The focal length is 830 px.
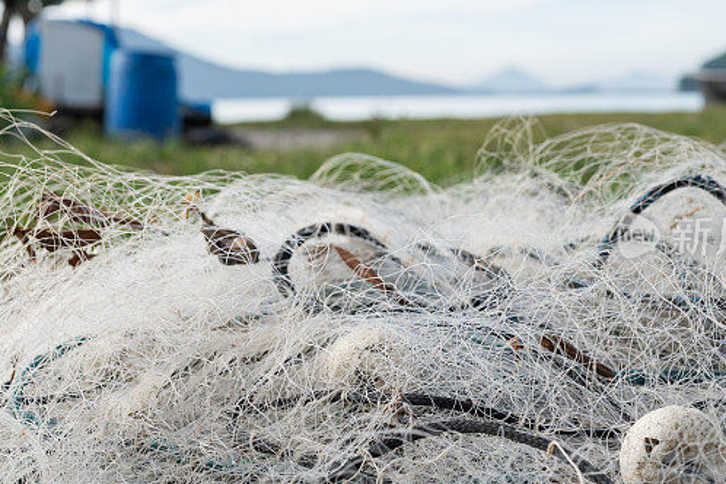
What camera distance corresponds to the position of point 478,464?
1531 mm

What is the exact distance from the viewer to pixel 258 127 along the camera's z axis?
1266 centimetres

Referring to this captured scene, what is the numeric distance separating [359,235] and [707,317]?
2.61 ft

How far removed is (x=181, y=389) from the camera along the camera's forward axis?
5.29ft

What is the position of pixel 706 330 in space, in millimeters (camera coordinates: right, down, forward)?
(741, 190, 1795)

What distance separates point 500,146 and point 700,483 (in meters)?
2.43

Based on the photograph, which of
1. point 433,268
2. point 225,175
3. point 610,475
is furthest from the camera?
point 225,175

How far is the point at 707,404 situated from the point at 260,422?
85 centimetres

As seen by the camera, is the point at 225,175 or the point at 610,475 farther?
the point at 225,175

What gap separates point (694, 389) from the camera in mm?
1639

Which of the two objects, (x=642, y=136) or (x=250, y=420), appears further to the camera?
(x=642, y=136)

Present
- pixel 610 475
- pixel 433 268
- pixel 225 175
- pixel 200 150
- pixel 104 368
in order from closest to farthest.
pixel 610 475
pixel 104 368
pixel 433 268
pixel 225 175
pixel 200 150

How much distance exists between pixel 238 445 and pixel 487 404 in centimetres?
47

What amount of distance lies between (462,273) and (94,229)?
0.89 m

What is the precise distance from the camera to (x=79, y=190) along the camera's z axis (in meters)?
2.14

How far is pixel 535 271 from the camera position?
2029 millimetres

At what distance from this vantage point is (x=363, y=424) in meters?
1.54

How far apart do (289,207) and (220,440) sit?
0.99 metres

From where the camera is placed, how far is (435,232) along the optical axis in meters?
2.21

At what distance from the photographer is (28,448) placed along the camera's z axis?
1568mm

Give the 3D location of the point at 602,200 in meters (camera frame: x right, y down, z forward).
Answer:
(0.75, -0.13, 2.61)

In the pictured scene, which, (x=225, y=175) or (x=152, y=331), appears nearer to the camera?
(x=152, y=331)

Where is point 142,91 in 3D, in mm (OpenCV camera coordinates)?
(-2327, -1588, 8690)
